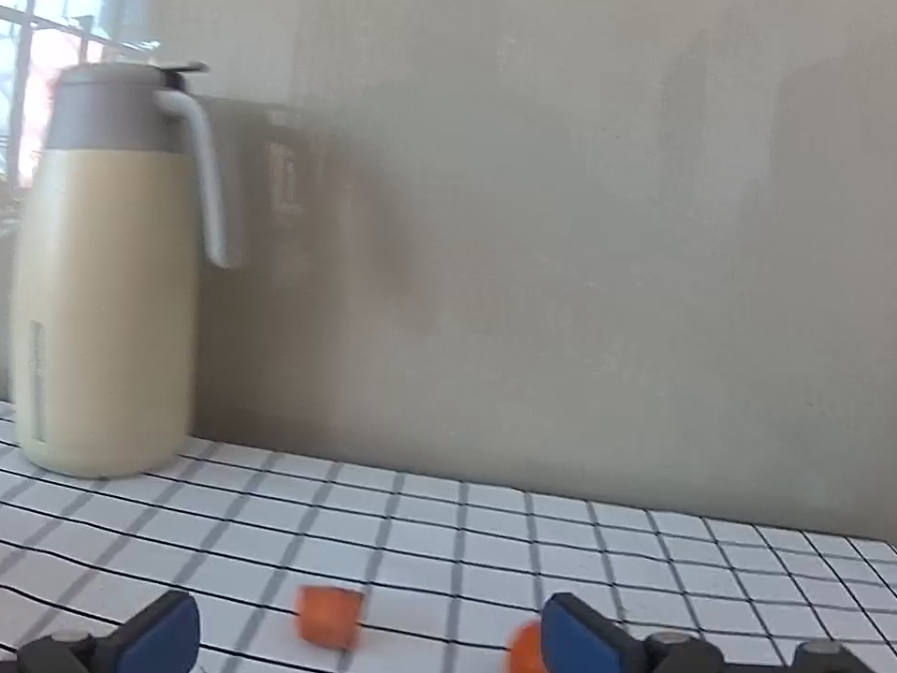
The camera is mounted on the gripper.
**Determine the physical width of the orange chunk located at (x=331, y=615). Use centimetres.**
approx. 3.1 centimetres

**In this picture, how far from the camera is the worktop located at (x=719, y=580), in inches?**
approx. 16.4 inches

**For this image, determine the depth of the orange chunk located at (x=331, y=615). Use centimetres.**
approx. 31.1 centimetres

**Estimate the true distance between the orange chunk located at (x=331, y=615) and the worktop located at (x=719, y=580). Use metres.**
approx. 0.268 metres

